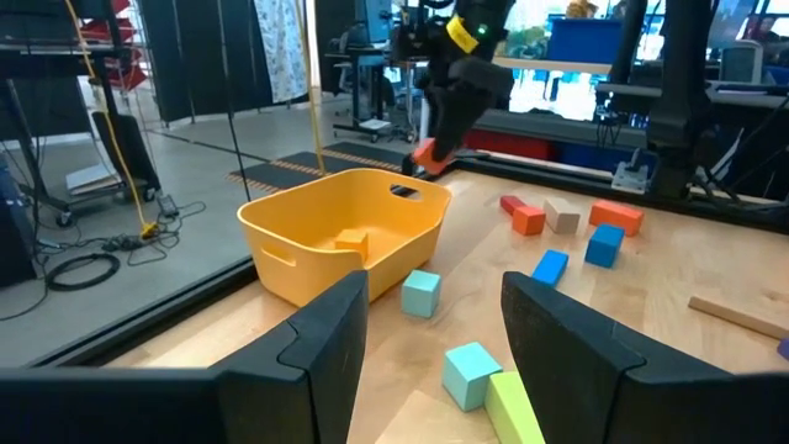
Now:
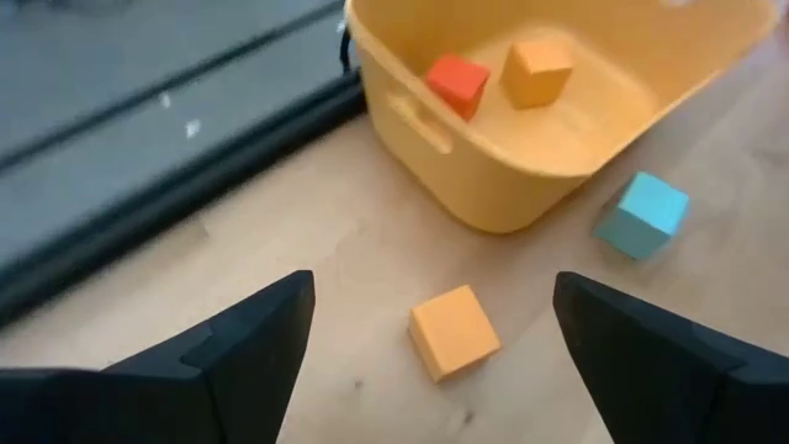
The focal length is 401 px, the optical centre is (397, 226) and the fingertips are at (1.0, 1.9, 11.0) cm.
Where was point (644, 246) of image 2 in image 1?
[426, 306]
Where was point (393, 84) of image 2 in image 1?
[263, 239]
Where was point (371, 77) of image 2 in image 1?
[253, 242]
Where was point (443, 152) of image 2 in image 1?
[292, 266]
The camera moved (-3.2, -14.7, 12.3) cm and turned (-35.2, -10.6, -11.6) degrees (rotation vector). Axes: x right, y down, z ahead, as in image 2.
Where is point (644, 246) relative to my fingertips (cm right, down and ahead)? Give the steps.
Same point in image 1: (426, 306)
Lens distortion: small
With the camera's turn undone = (426, 306) rotated by (35.2, 10.6, 11.6) degrees = (518, 61)
Shift in y = 61 - 246 = -185 px
Pixels from centre = 61 - 226 = -165 px
Depth = (focal length * move down - pixels from centre * move ahead) / shift = (401 * (-14.7) - (-165) * 12.3) / (-185) = (-5894.7 - (-2029.5)) / (-185) = -3865.2 / (-185) = 20.9 cm
Right of the camera = (x - centre x) * depth / focal length = (644 - 397) * 20.9 / 401 = 12.9 cm
Down from the camera = (y - centre y) * depth / focal length = (246 - 226) * 20.9 / 401 = 1.0 cm
From the fingertips = (right, down, depth) - fingertips = (12.9, 1.0, 20.9) - (1.0, 1.9, 11.0) = (11.9, -0.9, 9.9) cm
Would closing now pinch that exact spot? no
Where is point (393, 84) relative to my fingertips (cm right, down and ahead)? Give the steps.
Same point in image 1: (263, 239)
Lens distortion: small
With the camera's turn undone = (263, 239) rotated by (35.2, 10.6, 11.6) degrees = (353, -57)
Shift in y = -57 - 84 = -141 px
Pixels from centre = -57 - 226 = -283 px
Depth = (focal length * move down - pixels from centre * move ahead) / shift = (401 * (-14.7) - (-283) * 12.3) / (-141) = (-5894.7 - (-3480.9)) / (-141) = -2413.8 / (-141) = 17.1 cm
Right of the camera = (x - centre x) * depth / focal length = (393 - 397) * 17.1 / 401 = -0.2 cm
Down from the camera = (y - centre y) * depth / focal length = (84 - 226) * 17.1 / 401 = -6.1 cm
From the fingertips = (right, down, depth) - fingertips = (-0.2, -6.1, 17.1) - (1.0, 1.9, 11.0) = (-1.2, -8.0, 6.1) cm
Would closing now pinch that exact spot? no
